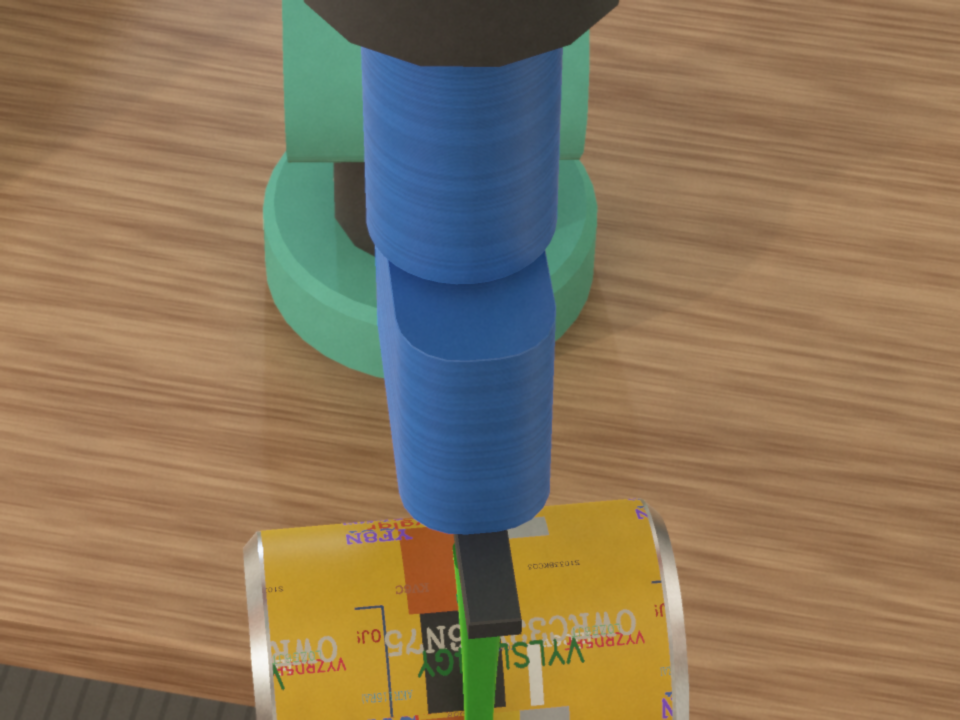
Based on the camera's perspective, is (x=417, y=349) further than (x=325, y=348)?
No

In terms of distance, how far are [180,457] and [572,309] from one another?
14.9 cm

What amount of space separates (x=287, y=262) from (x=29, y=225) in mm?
114

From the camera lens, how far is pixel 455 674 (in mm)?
746

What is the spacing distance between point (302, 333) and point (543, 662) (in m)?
0.325

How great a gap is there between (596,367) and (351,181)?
112 millimetres

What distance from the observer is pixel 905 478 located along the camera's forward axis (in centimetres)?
102.3

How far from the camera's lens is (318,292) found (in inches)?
40.57

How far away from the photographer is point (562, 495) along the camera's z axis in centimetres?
101.4

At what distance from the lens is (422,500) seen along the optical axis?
677mm

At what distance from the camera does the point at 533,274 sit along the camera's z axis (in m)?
0.656

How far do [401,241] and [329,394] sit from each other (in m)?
0.399

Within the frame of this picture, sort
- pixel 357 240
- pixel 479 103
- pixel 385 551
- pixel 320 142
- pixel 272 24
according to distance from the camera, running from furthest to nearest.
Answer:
pixel 272 24 → pixel 357 240 → pixel 320 142 → pixel 385 551 → pixel 479 103

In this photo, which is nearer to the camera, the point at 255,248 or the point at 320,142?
the point at 320,142

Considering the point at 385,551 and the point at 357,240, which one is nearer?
the point at 385,551

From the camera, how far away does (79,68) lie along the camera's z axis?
1.151 meters

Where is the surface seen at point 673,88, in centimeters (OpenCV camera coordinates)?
(7.5, -10.5, 115.0)

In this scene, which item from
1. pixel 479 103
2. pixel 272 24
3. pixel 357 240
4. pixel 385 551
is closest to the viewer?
pixel 479 103

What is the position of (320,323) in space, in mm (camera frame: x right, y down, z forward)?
(-56, -13, 1038)

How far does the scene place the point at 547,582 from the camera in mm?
754

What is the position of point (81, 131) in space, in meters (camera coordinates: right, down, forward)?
(-0.151, -0.087, 1.128)

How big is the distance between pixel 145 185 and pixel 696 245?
0.206m

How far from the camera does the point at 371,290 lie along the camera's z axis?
1.028 m
